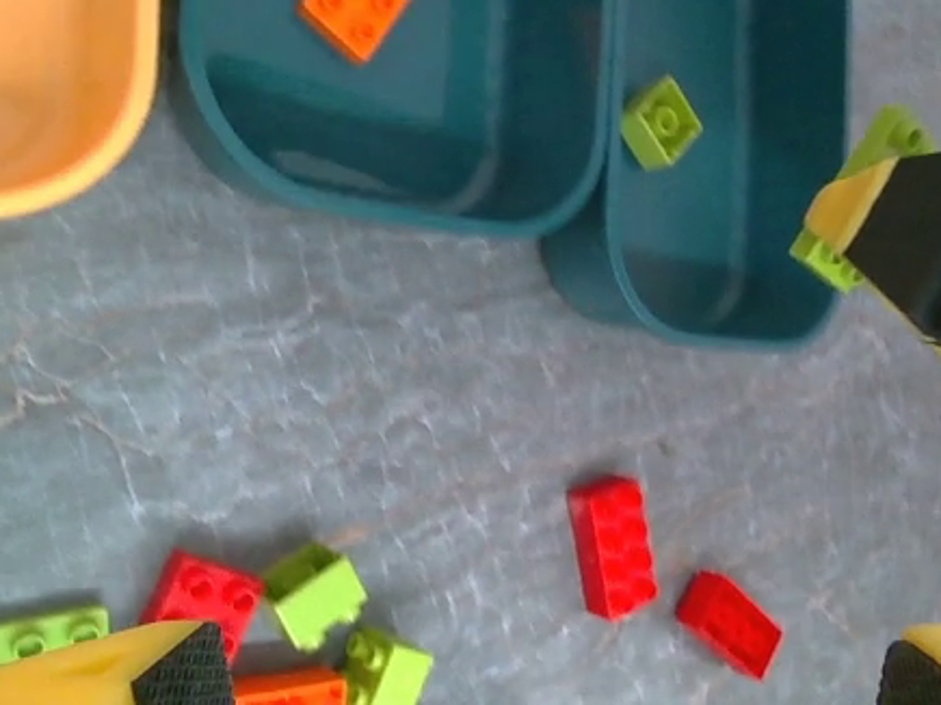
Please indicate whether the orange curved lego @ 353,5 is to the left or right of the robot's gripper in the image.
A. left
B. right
A
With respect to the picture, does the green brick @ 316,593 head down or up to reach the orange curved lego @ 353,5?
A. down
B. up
B
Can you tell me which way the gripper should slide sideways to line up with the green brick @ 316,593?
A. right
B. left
B
